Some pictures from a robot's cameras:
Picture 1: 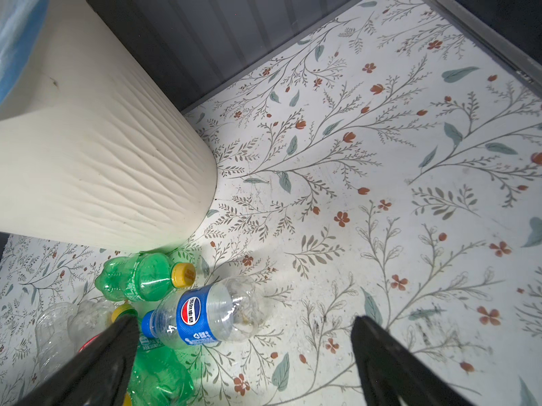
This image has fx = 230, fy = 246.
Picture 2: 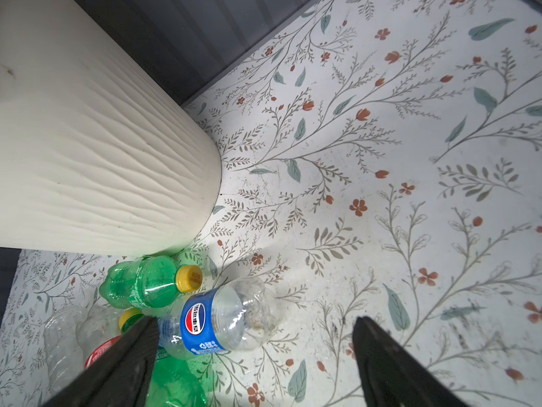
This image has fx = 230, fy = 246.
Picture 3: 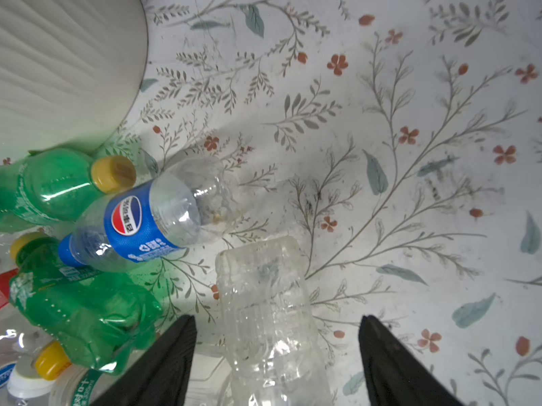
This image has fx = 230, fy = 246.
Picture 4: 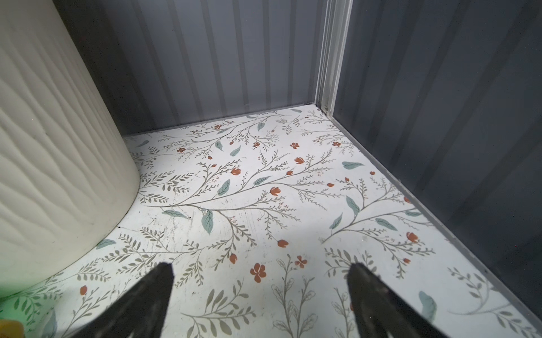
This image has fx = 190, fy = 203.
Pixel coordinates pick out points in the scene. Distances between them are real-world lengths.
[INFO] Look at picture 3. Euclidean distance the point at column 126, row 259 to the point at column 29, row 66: 5.6 in
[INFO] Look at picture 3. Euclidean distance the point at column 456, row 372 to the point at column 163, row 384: 7.4 in
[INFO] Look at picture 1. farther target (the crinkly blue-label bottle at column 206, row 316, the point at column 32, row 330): The point at column 32, row 330
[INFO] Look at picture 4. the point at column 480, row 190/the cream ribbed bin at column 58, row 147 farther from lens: The point at column 480, row 190
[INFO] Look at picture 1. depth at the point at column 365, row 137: 11.9 in
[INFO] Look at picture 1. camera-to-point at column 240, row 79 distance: 17.3 in
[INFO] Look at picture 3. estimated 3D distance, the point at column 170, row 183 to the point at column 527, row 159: 9.5 in
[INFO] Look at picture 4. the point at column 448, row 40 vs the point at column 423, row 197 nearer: The point at column 448, row 40
